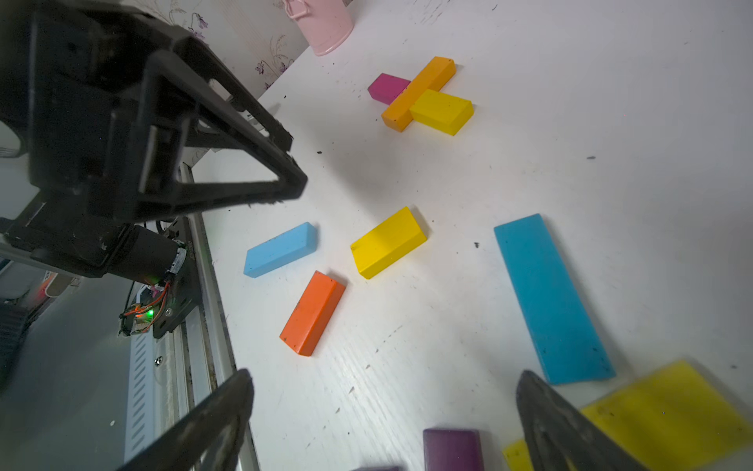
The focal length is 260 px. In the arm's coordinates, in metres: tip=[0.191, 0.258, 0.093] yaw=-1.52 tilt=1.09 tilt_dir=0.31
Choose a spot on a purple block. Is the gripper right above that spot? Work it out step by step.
Purple block: pixel (452, 449)
Going straight down, the gripper lands at: (442, 398)
Gap right in the image ≈ 0.005 m
Gap up in the image ≈ -0.023 m
Image right, in the arm's axes = (cos(yaw), sin(yaw)) = (cos(-1.52), sin(-1.52)) = (0.051, -0.999)
Image up, in the arm's axes = (-sin(yaw), cos(yaw)) = (0.999, 0.051)
Move = gap right × image right + gap up × image up = 0.005 × (0.051, -0.999) + (-0.023) × (0.999, 0.051) = (-0.023, -0.006) m
New position = tip + move = (0.191, 0.258) + (-0.023, -0.006) = (0.168, 0.252) m
Length of the move = √((-0.023)² + (-0.006)²) = 0.024 m
Lined up (within 0.02 m)? 0.024 ≥ 0.02, so no
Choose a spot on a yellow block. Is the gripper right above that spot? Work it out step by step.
Yellow block: pixel (668, 411)
Going straight down, the gripper lands at: (442, 398)
Gap right in the image ≈ 0.098 m
Gap up in the image ≈ -0.007 m
Image right, in the arm's axes = (cos(yaw), sin(yaw)) = (cos(-1.52), sin(-1.52)) = (0.051, -0.999)
Image up, in the arm's axes = (-sin(yaw), cos(yaw)) = (0.999, 0.051)
Move = gap right × image right + gap up × image up = 0.098 × (0.051, -0.999) + (-0.007) × (0.999, 0.051) = (-0.002, -0.098) m
New position = tip + move = (0.191, 0.258) + (-0.002, -0.098) = (0.189, 0.160) m
Length of the move = √((-0.002)² + (-0.098)²) = 0.098 m
Lined up (within 0.02 m)? 0.098 ≥ 0.02, so no
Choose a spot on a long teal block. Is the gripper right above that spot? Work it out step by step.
Long teal block: pixel (550, 298)
Going straight down, the gripper lands at: (442, 398)
Gap right in the image ≈ 0.070 m
Gap up in the image ≈ 0.043 m
Image right, in the arm's axes = (cos(yaw), sin(yaw)) = (cos(-1.52), sin(-1.52)) = (0.051, -0.999)
Image up, in the arm's axes = (-sin(yaw), cos(yaw)) = (0.999, 0.051)
Move = gap right × image right + gap up × image up = 0.070 × (0.051, -0.999) + 0.043 × (0.999, 0.051) = (0.047, -0.068) m
New position = tip + move = (0.191, 0.258) + (0.047, -0.068) = (0.238, 0.190) m
Length of the move = √(0.047² + (-0.068)²) = 0.083 m
Lined up (within 0.02 m)? 0.083 ≥ 0.02, so no
